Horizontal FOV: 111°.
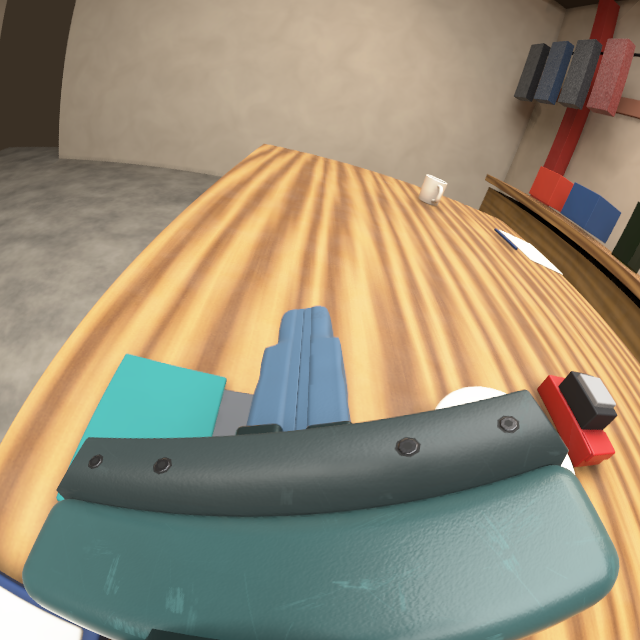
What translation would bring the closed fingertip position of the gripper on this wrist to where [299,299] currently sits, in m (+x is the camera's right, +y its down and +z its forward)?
(-0.016, -0.024, 0.186)

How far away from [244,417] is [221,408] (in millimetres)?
17

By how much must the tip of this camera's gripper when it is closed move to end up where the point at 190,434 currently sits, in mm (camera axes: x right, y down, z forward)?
(-73, 66, 30)

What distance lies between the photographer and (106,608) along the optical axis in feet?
0.10

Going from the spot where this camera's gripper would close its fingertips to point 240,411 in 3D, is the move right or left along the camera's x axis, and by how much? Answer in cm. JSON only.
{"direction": "left", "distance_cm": 4.7}

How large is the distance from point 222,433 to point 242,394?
0.04 meters

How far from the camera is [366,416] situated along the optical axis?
0.790 feet

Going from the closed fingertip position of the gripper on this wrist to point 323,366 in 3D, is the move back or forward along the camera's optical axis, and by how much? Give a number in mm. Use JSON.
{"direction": "back", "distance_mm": 47}

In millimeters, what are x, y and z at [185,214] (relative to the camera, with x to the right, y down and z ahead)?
(-193, -152, 432)

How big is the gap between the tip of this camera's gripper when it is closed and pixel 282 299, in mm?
182

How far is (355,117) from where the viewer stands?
2711 mm

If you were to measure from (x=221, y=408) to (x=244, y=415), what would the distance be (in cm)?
1.6

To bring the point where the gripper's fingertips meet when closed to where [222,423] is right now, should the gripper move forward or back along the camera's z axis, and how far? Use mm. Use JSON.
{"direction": "forward", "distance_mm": 45}

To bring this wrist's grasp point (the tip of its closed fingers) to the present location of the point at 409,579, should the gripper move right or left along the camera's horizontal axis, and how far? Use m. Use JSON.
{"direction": "right", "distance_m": 0.017}

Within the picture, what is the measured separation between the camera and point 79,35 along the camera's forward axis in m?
1.88

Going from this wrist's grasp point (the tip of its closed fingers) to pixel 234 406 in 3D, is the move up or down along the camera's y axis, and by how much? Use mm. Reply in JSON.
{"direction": "down", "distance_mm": 55}

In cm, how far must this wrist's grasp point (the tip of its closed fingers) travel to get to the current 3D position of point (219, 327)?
14.5

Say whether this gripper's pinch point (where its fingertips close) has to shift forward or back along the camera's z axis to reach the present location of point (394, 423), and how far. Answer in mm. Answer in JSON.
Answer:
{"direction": "back", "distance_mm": 90}

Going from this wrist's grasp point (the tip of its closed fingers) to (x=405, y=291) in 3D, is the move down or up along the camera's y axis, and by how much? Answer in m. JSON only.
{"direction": "up", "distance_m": 0.040}

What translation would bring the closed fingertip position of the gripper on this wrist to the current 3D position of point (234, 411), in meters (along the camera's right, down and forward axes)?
(-0.051, 0.057, 0.055)
